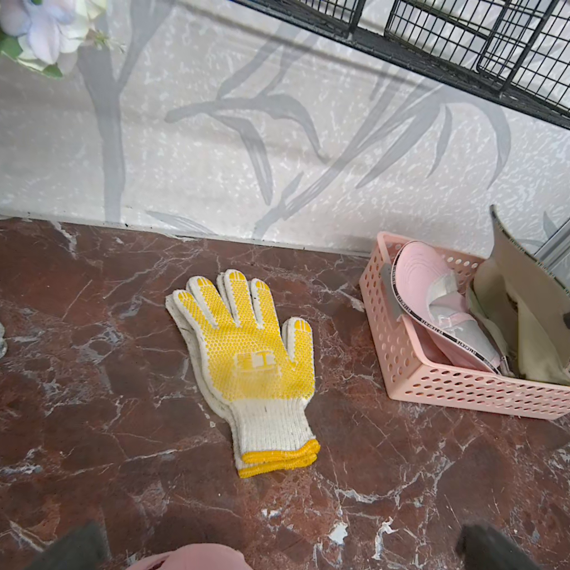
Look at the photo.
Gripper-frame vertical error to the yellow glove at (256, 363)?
You'd move 122 millimeters down.
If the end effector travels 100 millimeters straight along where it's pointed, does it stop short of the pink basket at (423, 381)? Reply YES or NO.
YES.
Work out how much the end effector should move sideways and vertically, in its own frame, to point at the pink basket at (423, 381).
It's 162 millimeters right and 148 millimeters down.
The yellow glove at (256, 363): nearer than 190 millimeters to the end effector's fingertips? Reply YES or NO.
NO.
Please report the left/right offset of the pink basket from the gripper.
About 162 millimeters right.
